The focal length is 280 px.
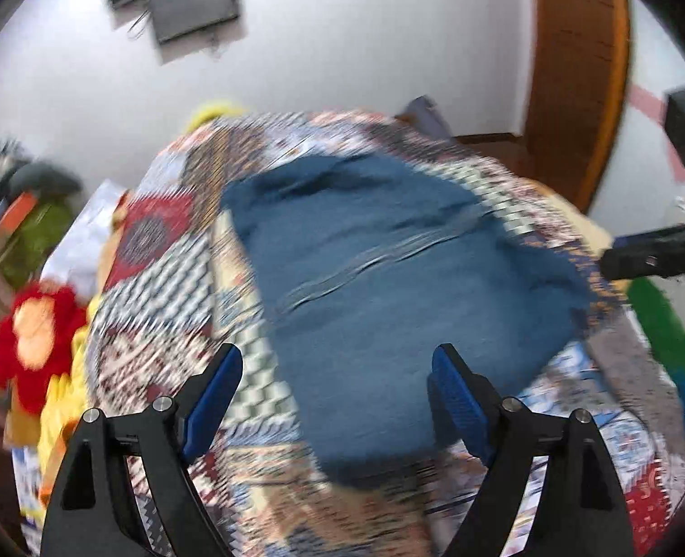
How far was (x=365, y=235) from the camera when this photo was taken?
210 millimetres

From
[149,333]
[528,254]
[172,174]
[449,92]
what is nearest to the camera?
[528,254]

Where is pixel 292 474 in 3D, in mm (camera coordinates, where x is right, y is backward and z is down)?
(-39, -182, 159)

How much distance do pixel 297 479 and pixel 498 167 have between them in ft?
1.875

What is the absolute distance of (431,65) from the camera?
122.6cm

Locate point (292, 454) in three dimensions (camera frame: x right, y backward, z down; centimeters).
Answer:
(-4.1, -19.3, 14.5)

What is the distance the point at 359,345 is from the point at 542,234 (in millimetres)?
328

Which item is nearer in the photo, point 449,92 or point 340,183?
point 340,183

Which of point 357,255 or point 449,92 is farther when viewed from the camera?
point 449,92

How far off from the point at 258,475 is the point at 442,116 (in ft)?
6.410

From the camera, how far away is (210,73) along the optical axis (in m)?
0.939

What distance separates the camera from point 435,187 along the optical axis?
228 millimetres

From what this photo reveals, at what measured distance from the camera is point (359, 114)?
643mm

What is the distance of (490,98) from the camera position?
1.477m

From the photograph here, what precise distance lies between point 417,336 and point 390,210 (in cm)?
11.0

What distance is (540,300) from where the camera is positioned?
0.161 meters

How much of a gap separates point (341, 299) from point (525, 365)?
0.418 feet

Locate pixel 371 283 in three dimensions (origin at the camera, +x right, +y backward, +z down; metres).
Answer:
(0.019, -0.183, 0.003)

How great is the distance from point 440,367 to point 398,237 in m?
0.124

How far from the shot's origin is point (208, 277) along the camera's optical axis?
1.076ft

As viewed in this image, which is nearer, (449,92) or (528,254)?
(528,254)

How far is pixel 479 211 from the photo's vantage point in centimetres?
21.3

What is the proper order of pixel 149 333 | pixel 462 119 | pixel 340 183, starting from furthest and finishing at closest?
pixel 462 119
pixel 149 333
pixel 340 183
